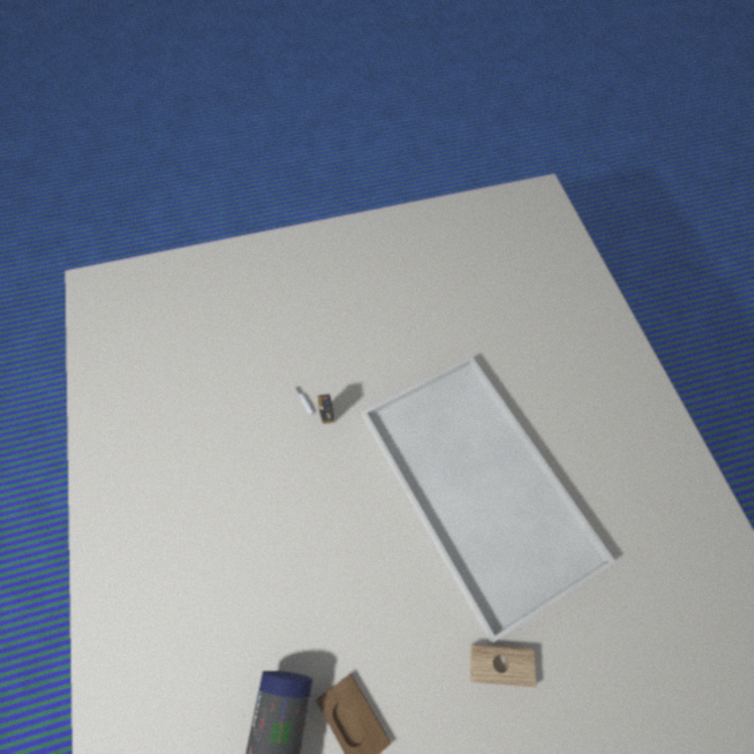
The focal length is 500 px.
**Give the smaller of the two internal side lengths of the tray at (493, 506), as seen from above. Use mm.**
161

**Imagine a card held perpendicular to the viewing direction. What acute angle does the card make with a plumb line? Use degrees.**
65

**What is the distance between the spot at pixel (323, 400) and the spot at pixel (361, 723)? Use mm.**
348

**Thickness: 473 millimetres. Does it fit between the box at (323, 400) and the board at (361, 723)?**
No.

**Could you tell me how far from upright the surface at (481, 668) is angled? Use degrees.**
89

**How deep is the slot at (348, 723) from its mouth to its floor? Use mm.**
6

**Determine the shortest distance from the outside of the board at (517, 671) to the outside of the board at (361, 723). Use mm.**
103

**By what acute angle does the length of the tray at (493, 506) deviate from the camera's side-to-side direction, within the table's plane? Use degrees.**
61

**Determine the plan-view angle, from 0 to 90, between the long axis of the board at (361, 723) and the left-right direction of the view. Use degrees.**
56

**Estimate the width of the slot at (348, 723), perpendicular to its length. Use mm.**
22

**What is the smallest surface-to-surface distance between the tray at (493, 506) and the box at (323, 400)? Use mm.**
38

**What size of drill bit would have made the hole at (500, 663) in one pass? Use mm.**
18

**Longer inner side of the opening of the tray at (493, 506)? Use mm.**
293

